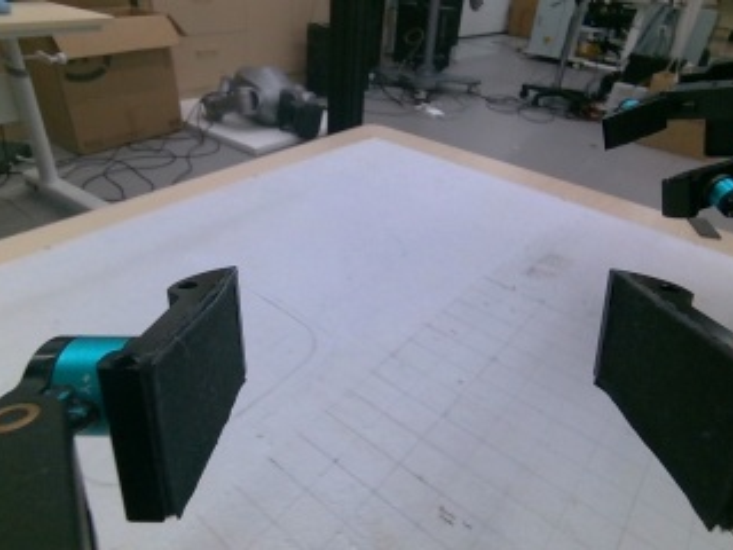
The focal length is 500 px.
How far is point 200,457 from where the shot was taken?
0.259 ft

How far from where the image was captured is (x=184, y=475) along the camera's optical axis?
7.4 cm

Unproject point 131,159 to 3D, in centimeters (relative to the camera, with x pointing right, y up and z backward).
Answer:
(-101.2, 49.9, -214.5)

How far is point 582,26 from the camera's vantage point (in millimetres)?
3707

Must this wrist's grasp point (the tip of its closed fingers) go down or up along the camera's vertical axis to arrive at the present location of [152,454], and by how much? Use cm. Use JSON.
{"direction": "down", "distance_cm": 1.7}

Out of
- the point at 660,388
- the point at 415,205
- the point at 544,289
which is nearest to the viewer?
the point at 660,388

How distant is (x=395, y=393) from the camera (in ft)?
0.909

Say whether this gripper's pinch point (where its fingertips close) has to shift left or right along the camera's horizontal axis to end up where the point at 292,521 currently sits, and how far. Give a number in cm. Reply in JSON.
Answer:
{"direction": "left", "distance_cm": 4.3}

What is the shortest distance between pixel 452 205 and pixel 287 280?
0.665 feet

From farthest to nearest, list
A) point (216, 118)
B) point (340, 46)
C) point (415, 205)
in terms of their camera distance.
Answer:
point (216, 118)
point (340, 46)
point (415, 205)

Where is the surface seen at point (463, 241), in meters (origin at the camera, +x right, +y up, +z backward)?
(0.084, 0.029, -0.426)

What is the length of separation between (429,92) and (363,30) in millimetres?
2096

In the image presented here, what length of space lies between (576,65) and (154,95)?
3047 millimetres

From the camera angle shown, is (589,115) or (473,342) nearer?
(473,342)

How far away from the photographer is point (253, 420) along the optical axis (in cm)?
25.5

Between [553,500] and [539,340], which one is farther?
[539,340]

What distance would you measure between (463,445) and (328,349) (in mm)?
98

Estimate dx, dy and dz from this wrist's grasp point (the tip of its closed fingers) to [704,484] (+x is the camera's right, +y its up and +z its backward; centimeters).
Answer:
(3.9, -2.3, 4.2)

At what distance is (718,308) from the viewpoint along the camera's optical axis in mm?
367

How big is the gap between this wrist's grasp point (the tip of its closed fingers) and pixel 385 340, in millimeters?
203

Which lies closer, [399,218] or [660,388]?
[660,388]

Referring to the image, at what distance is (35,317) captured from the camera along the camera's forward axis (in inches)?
12.20

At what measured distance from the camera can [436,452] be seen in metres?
0.246

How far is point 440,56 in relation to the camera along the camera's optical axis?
366.8 centimetres

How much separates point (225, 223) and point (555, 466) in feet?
1.022

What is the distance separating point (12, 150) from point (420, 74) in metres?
2.409

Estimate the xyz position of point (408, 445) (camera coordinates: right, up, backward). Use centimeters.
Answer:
(2.1, -8.6, -24.9)
